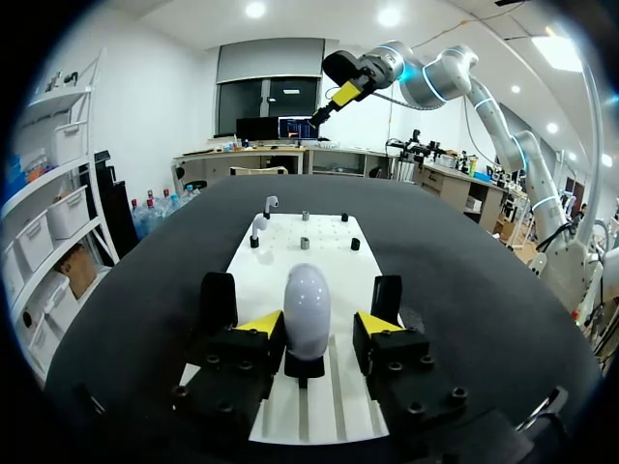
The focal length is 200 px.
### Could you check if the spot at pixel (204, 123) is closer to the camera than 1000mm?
no

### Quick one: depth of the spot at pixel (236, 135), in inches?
Estimated at 88.0in.

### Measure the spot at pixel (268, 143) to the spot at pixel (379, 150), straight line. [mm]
Best guess: 1561mm.

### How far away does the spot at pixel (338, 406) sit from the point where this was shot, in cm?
Estimated at 8.6cm.

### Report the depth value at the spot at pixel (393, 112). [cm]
242.3cm.

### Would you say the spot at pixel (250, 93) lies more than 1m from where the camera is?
yes

